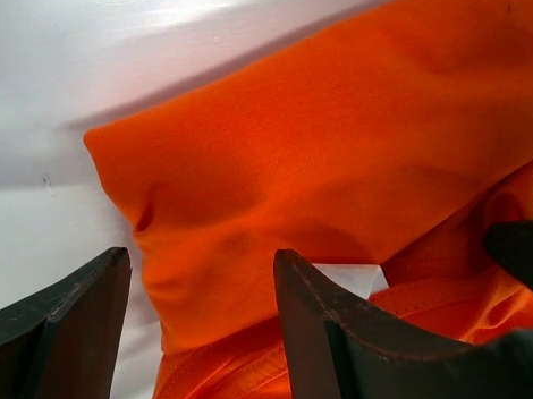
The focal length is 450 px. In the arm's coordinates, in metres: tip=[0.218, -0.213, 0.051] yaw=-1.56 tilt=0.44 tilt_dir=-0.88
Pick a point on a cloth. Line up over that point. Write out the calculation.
Cloth: at (407, 128)
Where the gripper would land: (190, 237)
Gap right in the image: about 0.076 m
Gap up in the image: about 0.033 m
Image right, in the arm's axes = (cos(yaw), sin(yaw)) = (cos(-1.56), sin(-1.56)) = (0.011, -1.000)
Image up, in the arm's axes = (-sin(yaw), cos(yaw)) = (1.000, 0.011)
Move = gap right * image right + gap up * image up = 0.076 * (0.011, -1.000) + 0.033 * (1.000, 0.011) = (0.034, -0.076) m
New position = tip + move = (0.218, -0.213) + (0.034, -0.076) = (0.252, -0.289) m
Length of the move = sqrt(0.034^2 + (-0.076)^2) = 0.083 m
Lined up to begin with (within 0.02 m)? 0.083 >= 0.02, so no
